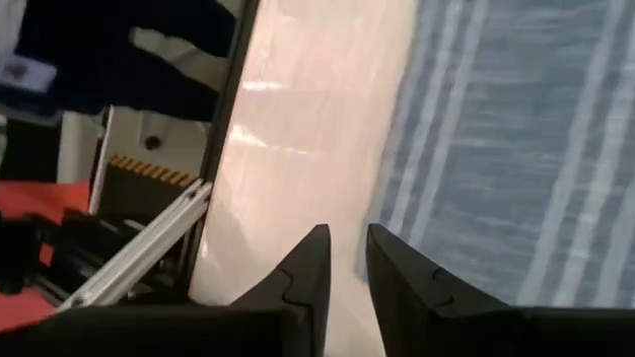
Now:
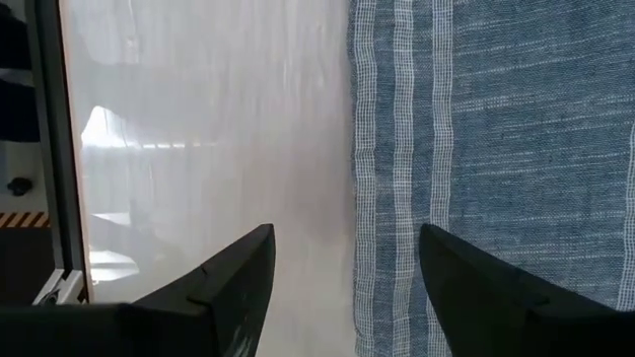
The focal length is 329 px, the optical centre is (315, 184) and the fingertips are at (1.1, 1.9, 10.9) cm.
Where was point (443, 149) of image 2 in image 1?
[440, 158]
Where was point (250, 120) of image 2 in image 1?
[330, 133]
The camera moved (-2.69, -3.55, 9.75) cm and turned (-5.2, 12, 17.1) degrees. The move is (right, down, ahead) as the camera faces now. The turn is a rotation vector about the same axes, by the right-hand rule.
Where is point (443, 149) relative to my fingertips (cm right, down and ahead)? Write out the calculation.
In image 1: (440, 158)
Lens distortion: small
Corrected for the turn = (440, 158) rotated by (5.2, -12, -17.1) degrees = (351, 106)
Disparity in x = 351 − 443 = -92 px
Pixels from centre = 351 − 315 = 36 px
Depth = (focal length × move right − pixels from centre × move ahead) / disparity = (329 × (-2.69) − 36 × 9.75) / (-92) = (-885.01 − 351) / (-92) = -1236.01 / (-92) = 13.4 cm
Right of the camera = (x − centre x) × depth / focal length = (443 − 315) × 13.4 / 329 = 5.2 cm
Down from the camera = (y − centre y) × depth / focal length = (149 − 184) × 13.4 / 329 = -1.4 cm
Offset = (right, down, depth) − fingertips = (5.2, -1.4, 13.4) − (1.1, 1.9, 10.9) = (4.1, -3.3, 2.5) cm
Between the fingers? no
